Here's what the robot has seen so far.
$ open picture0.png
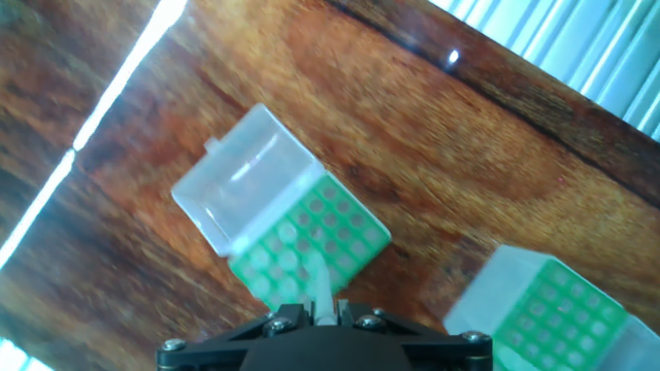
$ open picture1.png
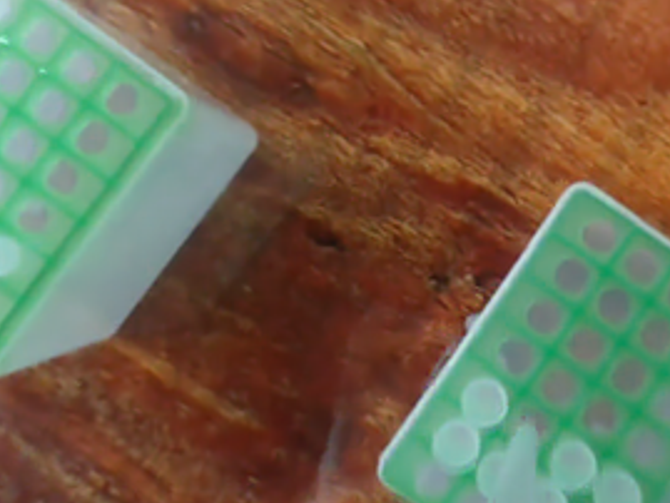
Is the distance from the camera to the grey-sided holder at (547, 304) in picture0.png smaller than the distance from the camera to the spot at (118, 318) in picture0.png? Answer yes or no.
Yes.

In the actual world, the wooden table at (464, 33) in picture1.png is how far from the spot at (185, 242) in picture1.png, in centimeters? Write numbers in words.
Sixteen centimetres.

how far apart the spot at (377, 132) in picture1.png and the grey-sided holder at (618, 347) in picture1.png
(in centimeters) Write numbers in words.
Nineteen centimetres.

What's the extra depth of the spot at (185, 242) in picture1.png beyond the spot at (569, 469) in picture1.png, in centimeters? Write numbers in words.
Seventeen centimetres.

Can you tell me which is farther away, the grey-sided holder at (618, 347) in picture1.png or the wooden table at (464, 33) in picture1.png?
The wooden table.

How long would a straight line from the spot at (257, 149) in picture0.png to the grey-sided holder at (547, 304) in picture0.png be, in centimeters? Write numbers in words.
Thirty-four centimetres.

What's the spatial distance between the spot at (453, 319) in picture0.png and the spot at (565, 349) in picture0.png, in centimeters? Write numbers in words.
Thirteen centimetres.

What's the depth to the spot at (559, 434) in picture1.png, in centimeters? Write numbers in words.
Thirty-seven centimetres.

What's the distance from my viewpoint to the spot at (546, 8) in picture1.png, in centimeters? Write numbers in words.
Fifty centimetres.

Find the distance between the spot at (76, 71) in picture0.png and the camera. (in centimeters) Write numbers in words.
Fifty-five centimetres.

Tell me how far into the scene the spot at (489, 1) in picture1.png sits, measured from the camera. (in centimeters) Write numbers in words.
Fifty-one centimetres.

